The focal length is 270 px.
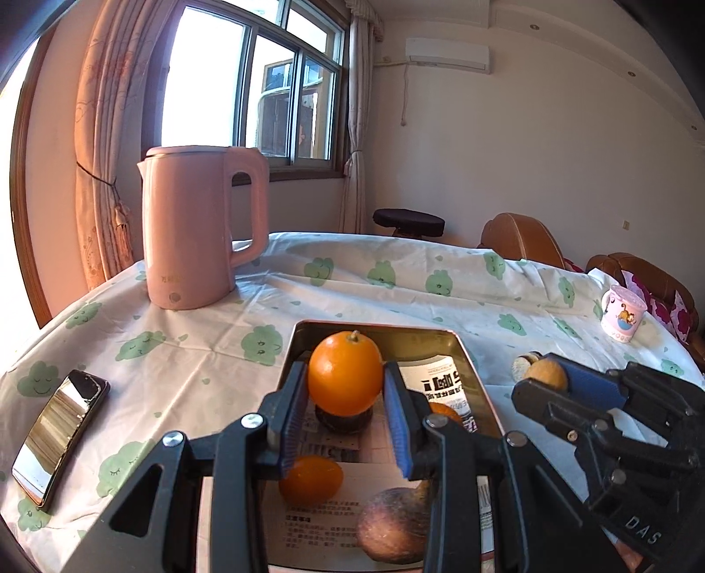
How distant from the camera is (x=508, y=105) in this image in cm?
159.5

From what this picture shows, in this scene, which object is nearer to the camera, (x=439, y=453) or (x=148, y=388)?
(x=439, y=453)

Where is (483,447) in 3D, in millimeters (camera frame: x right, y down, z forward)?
(43, 45, 66)

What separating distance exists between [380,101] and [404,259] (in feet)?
8.078

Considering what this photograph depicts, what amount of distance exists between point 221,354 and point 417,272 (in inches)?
11.87

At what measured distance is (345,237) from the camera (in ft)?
1.437

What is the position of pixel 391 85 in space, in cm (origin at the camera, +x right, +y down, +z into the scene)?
(44.1, -205.2, 192.0)

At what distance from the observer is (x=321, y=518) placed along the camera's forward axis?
0.122 metres

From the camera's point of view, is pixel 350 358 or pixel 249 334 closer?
pixel 350 358

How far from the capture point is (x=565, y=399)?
78 millimetres

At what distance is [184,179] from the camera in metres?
0.255

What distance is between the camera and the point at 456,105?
5.921 feet

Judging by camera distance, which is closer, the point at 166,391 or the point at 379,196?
the point at 166,391

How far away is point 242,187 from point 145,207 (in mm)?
1103

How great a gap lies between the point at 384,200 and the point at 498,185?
111.2 cm

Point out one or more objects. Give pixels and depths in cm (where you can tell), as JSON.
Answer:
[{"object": "small orange citrus", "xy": [310, 480], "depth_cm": 12.1}, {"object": "stem", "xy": [394, 524], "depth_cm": 9.1}, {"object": "open metal tin", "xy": [467, 365], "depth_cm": 20.3}, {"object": "dark wrinkled fruit", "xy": [343, 422]}]

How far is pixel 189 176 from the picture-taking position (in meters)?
0.258

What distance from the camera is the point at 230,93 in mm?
1000
